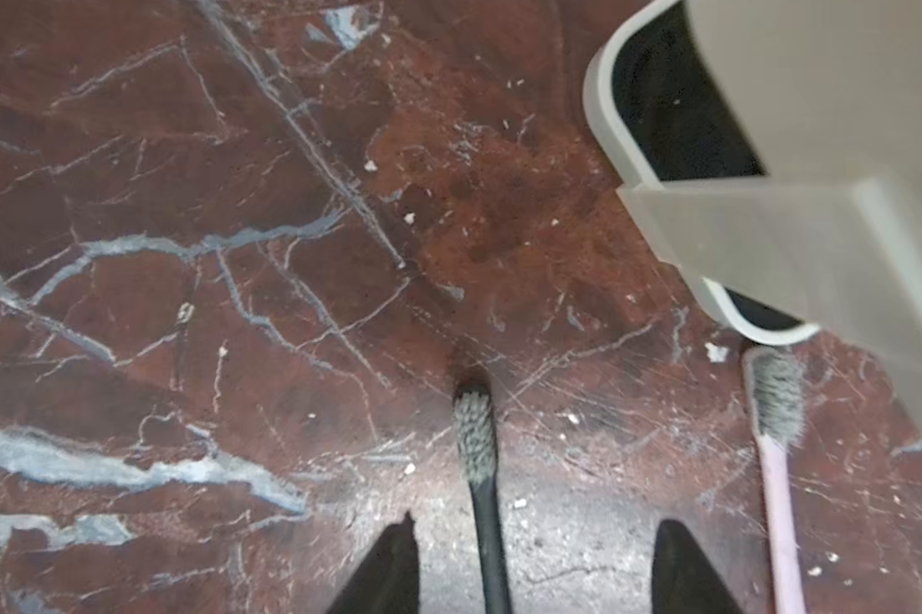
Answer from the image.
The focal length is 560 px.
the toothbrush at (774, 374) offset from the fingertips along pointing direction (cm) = 4.6
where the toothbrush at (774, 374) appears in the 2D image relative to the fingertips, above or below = above
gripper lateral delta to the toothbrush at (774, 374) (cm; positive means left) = -5.9
